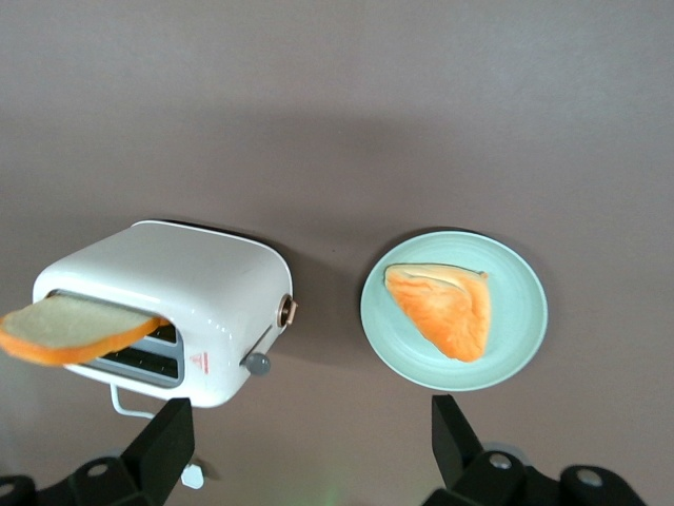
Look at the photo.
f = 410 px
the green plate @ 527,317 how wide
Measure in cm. ~20.1 centimetres
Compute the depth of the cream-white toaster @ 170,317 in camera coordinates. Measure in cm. ~36.1 centimetres
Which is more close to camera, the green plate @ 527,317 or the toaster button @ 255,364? The toaster button
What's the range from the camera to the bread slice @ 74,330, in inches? ~13.1 inches
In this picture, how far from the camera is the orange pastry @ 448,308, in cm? ~42.1 centimetres
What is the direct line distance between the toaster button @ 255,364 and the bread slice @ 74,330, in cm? ~15.4 centimetres
